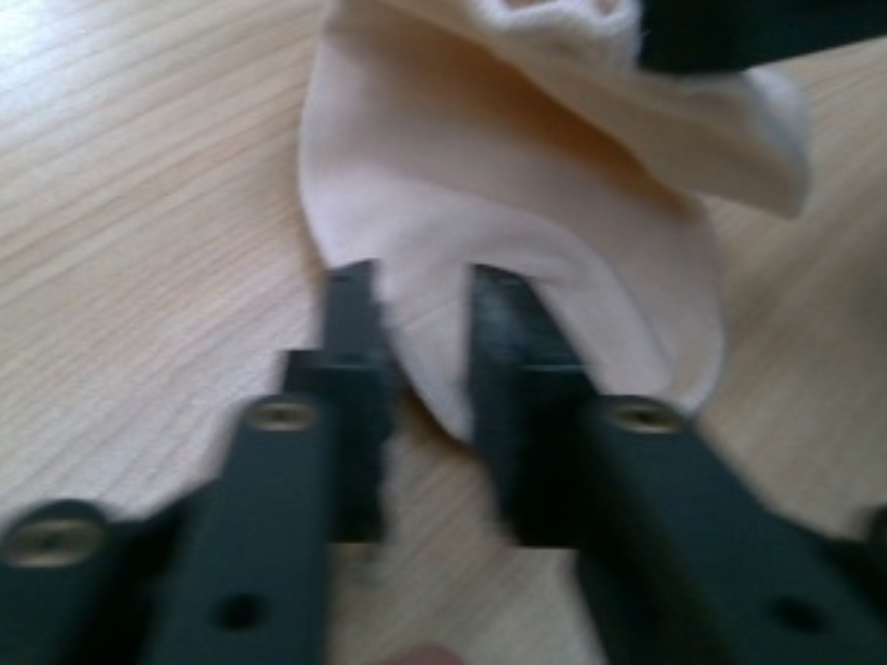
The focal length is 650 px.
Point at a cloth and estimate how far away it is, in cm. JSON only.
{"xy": [508, 152], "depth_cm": 12.3}
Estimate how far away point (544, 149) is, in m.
0.124
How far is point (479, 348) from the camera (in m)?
0.088
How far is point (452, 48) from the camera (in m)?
0.124
